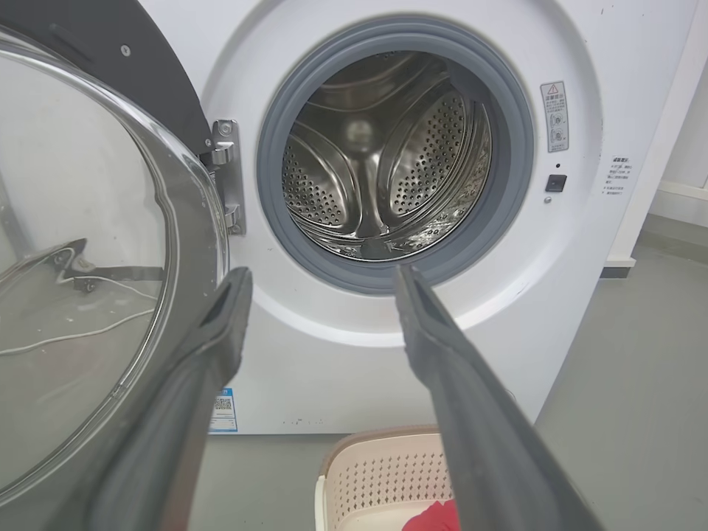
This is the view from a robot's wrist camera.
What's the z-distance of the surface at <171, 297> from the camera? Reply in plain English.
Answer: Relative to the camera, the surface at <171, 297> sits at a depth of 33.0 centimeters.
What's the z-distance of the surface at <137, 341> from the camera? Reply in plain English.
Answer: Relative to the camera, the surface at <137, 341> sits at a depth of 32.0 centimeters.
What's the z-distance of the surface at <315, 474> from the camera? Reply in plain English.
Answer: Relative to the camera, the surface at <315, 474> sits at a depth of 61.4 centimeters.
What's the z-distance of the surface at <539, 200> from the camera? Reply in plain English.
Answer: Relative to the camera, the surface at <539, 200> sits at a depth of 48.8 centimeters.
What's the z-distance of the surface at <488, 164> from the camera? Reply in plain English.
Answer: Relative to the camera, the surface at <488, 164> sits at a depth of 49.6 centimeters.
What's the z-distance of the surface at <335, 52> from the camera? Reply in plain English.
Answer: Relative to the camera, the surface at <335, 52> sits at a depth of 38.4 centimeters.
